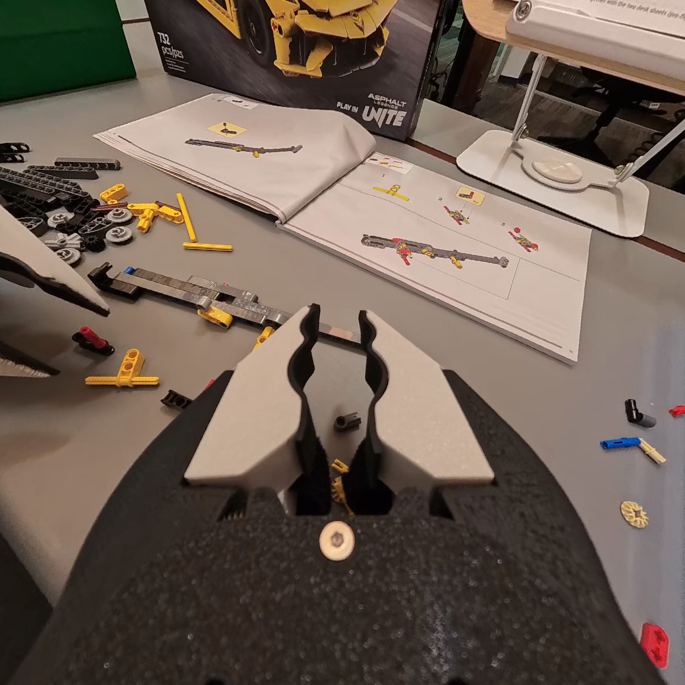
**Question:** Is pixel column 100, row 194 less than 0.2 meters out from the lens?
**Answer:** no

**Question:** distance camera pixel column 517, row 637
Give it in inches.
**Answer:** approximately 1.6 inches

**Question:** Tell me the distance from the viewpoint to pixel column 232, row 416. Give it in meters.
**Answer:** approximately 0.078 meters

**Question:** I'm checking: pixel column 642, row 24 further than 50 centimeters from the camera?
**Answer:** no

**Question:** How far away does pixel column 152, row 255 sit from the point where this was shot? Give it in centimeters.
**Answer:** approximately 23.4 centimeters

